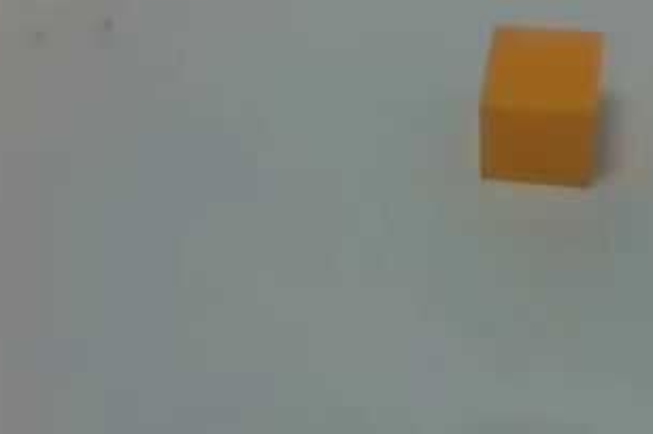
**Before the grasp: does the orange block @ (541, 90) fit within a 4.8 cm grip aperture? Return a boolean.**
True

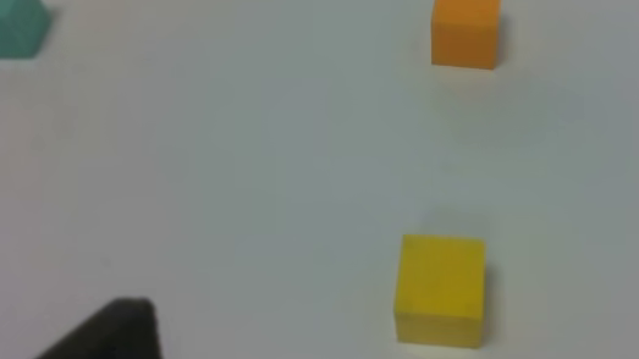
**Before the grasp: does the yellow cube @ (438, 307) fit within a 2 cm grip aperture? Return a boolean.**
False

